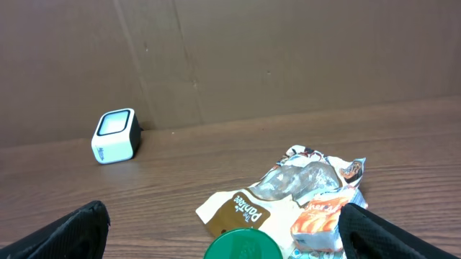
Is the fingertip distance to the packet @ (263, 207) shorter than 41 centimetres? Write 1 for yes and 0 for no.
Answer:
1
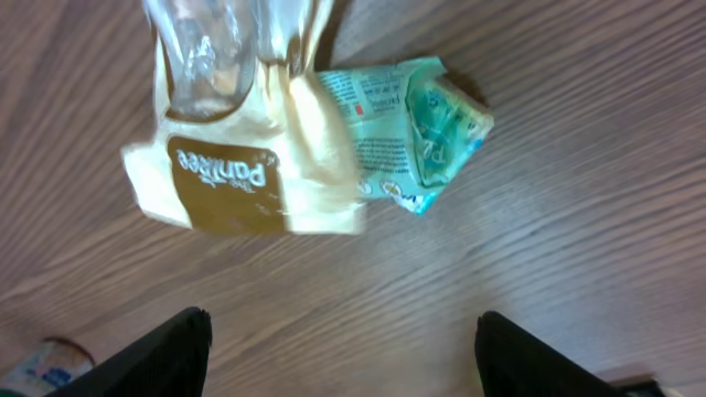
Is the fingertip distance to the packet @ (420, 126) shorter than 22 centimetres? Write 1 for yes and 0 for no.
Answer:
1
